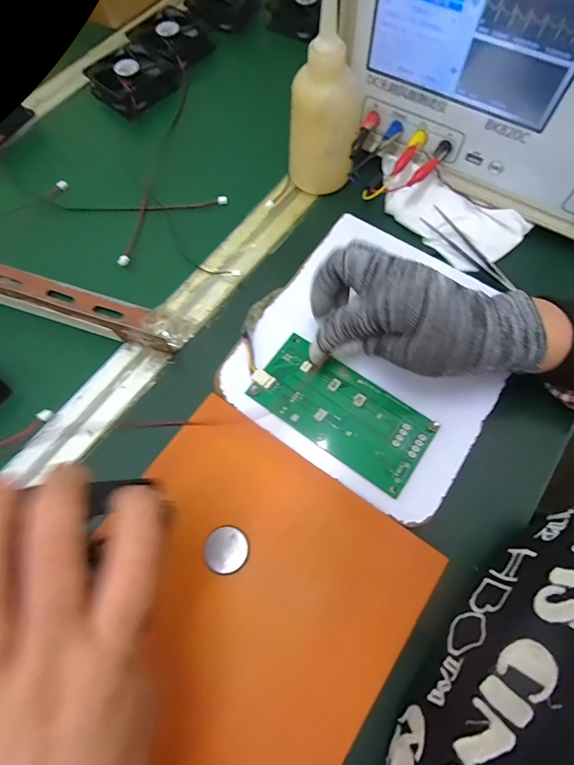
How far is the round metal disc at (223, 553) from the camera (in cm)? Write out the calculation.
Edge pixels: (226, 525), (226, 576)
Actual size ≈ 3.3 cm
Apparent size = 576 - 525 = 51 px
Focal length ≈ 380 px
Distance from the camera = focal length × actual size / apparent size = 380 × 3.3 / 51 = 24.6 cm
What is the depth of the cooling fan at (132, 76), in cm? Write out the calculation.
Edge pixels: (98, 99), (166, 59)
Actual size ≈ 9.6 cm
Apparent size = √((166 - 98)² + (99 - 59)²) = 79 px
Distance from the camera = focal length × actual size / apparent size = 380 × 9.6 / 79 = 46.2 cm
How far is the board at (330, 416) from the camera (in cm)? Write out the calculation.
Edge pixels: (249, 366), (411, 475)
Actual size ≈ 14.7 cm
Apparent size = √((411 - 249)² + (475 - 366)²) = 195 px
Distance from the camera = focal length × actual size / apparent size = 380 × 14.7 / 195 = 28.6 cm
